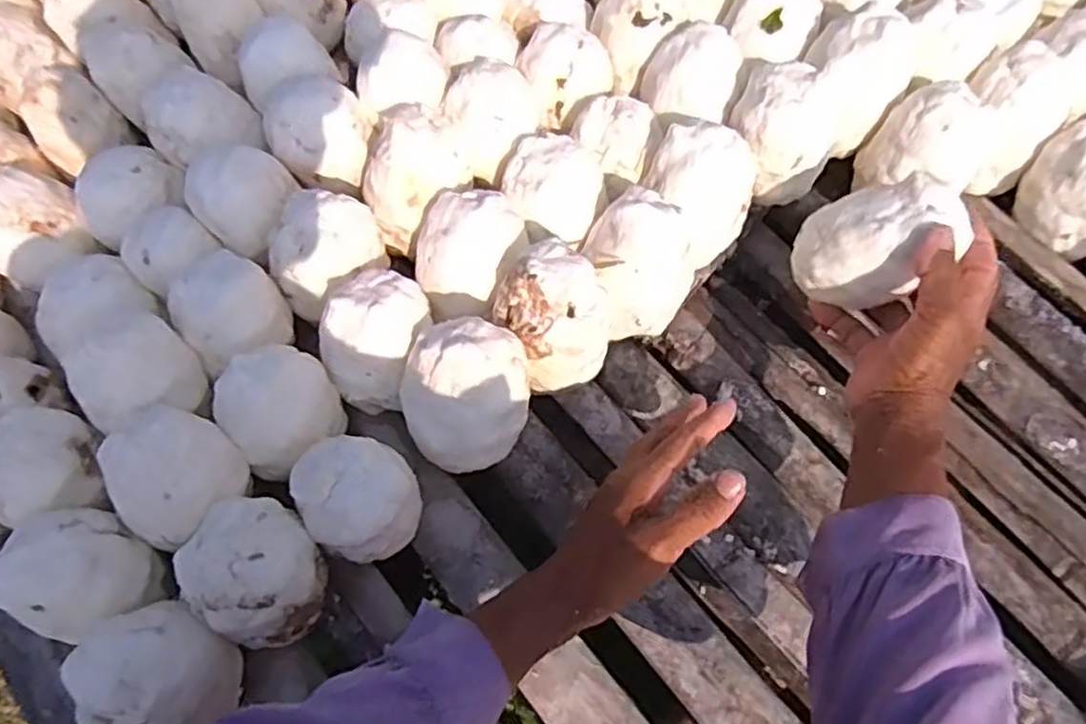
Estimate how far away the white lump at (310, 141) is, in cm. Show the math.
Edges: (316, 75), (316, 184)
Real size ≈ 8.6 cm
Size in pixels = 184 - 75 = 109 px
Focal length ≈ 730 px
Distance = focal length × real size / size in pixels = 730 × 8.6 / 109 = 57.6 cm
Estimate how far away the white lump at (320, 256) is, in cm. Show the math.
Edges: (275, 281), (367, 206)
Real size ≈ 8.7 cm
Size in pixels = √((367 - 275)² + (281 - 206)²) = 119 px
Distance = focal length × real size / size in pixels = 730 × 8.7 / 119 = 53.4 cm
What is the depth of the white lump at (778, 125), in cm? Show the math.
Edges: (785, 63), (785, 204)
Real size ≈ 11.0 cm
Size in pixels = 204 - 63 = 141 px
Distance = focal length × real size / size in pixels = 730 × 11.0 / 141 = 57.0 cm
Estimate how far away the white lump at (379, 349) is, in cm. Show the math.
Edges: (374, 268), (374, 414)
Real size ≈ 10.3 cm
Size in pixels = 414 - 268 = 146 px
Distance = focal length × real size / size in pixels = 730 × 10.3 / 146 = 51.5 cm
